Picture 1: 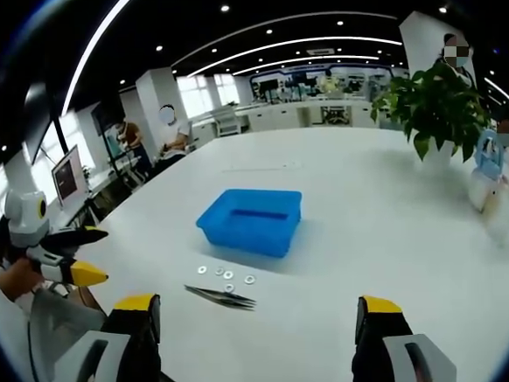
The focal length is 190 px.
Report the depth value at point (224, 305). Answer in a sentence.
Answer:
The scene depth at point (224, 305) is 22.1 cm.
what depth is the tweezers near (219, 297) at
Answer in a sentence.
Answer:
The tweezers near (219, 297) appear at a camera distance of 23.4 cm.
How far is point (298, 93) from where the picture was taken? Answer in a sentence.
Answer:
Relative to the camera, point (298, 93) sits at a depth of 453.4 cm.
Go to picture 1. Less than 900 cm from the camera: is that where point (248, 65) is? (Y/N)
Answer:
Y
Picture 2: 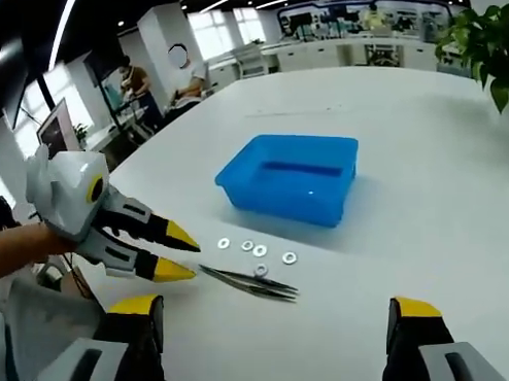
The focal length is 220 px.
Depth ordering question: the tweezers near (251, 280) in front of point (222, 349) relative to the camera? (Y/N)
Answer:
N
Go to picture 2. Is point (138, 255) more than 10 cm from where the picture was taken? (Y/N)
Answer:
Y
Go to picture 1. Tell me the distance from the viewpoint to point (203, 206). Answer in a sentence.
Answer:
The z-distance from the camera to point (203, 206) is 47.1 cm.
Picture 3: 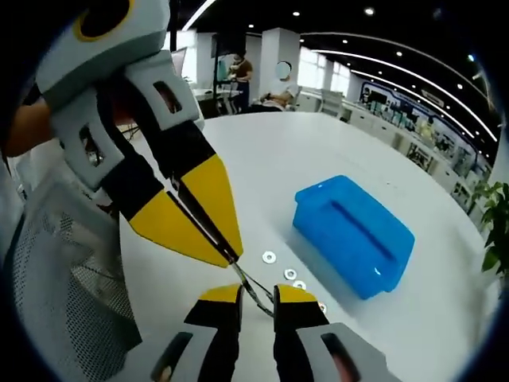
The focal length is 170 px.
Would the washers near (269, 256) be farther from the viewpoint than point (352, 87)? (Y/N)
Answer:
N
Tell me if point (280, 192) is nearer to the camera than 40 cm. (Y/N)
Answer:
Y
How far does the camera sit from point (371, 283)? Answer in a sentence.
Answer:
Relative to the camera, point (371, 283) sits at a depth of 13.8 cm.
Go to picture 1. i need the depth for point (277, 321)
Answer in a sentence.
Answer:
From where the picture was taken, point (277, 321) is about 18.7 cm away.
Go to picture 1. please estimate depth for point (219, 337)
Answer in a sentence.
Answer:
Point (219, 337) sits 17.8 cm from the camera.
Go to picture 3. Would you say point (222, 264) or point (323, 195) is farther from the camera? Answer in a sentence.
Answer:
From the camera's viewpoint, the farther of point (222, 264) and point (323, 195) is point (323, 195).
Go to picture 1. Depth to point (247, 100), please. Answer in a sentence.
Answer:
From the look of it, point (247, 100) is 558.4 cm from the camera.
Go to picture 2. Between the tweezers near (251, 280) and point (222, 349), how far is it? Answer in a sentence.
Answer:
The tweezers near (251, 280) lie at a distance from point (222, 349) of about 8.2 cm.
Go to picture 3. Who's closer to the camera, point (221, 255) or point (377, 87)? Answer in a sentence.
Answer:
From the camera's viewpoint, the closer of point (221, 255) and point (377, 87) is point (221, 255).
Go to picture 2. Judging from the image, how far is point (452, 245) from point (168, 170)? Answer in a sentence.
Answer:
The direct distance between point (452, 245) and point (168, 170) works out to 55.1 cm.
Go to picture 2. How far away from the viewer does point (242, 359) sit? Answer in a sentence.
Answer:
The camera sees point (242, 359) at a depth of 15.6 cm.
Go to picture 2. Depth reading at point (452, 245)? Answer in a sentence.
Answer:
From the lens, point (452, 245) is about 15.9 cm away.
